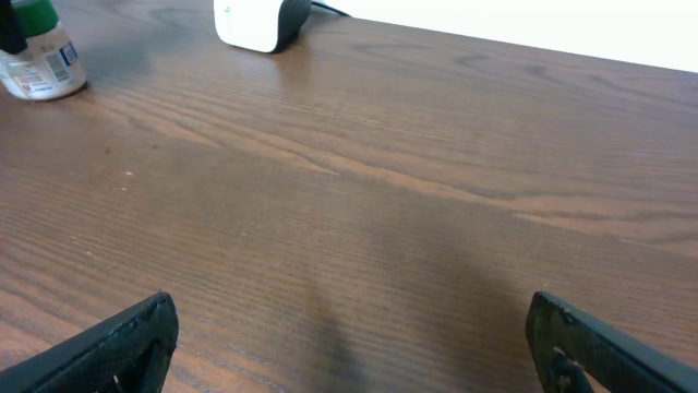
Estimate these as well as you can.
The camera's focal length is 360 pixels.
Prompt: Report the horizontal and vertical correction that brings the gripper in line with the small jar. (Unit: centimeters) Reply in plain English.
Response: The gripper is lined up with the small jar once it moves 29.4 cm to the left and 3.6 cm up.

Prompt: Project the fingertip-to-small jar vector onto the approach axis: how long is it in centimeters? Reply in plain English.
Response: Measured along the approach axis, the fingertips are short of the small jar by 28.0 cm.

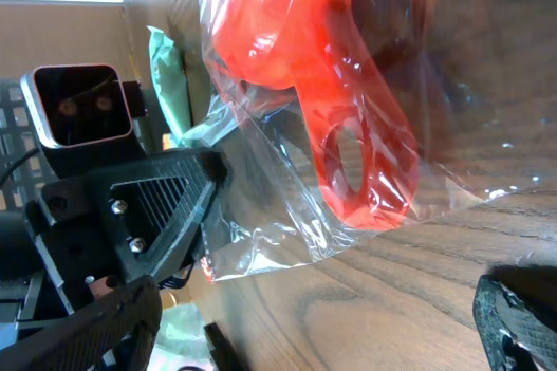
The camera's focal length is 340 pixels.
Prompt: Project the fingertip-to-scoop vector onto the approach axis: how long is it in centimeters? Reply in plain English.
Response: Measured along the approach axis, the fingertips are short of the scoop by 3.7 cm.

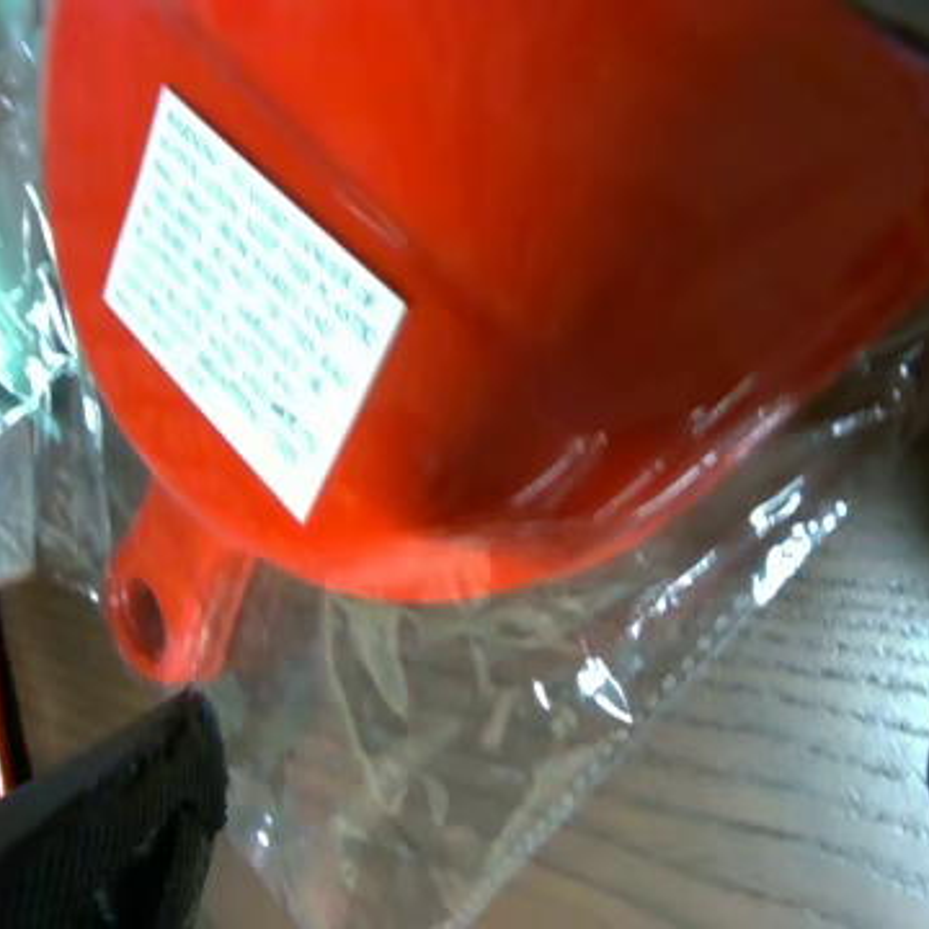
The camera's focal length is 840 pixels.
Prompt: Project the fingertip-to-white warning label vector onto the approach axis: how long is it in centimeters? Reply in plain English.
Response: Measured along the approach axis, the fingertips are short of the white warning label by 5.6 cm.

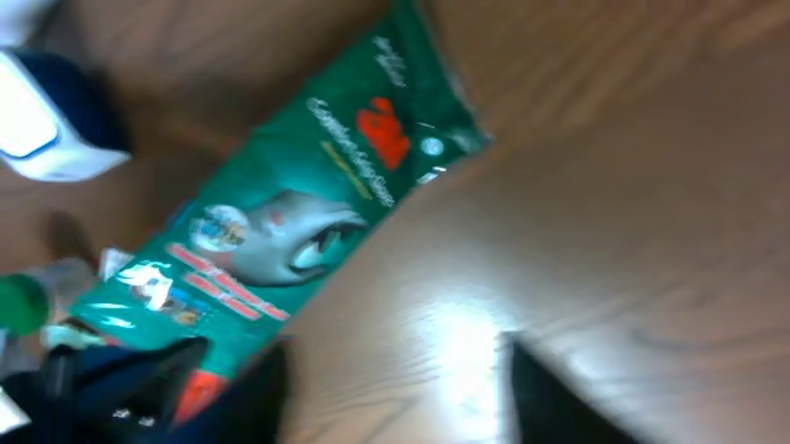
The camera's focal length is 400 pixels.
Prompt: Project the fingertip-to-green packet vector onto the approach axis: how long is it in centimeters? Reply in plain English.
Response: Measured along the approach axis, the fingertips are short of the green packet by 16.9 cm.

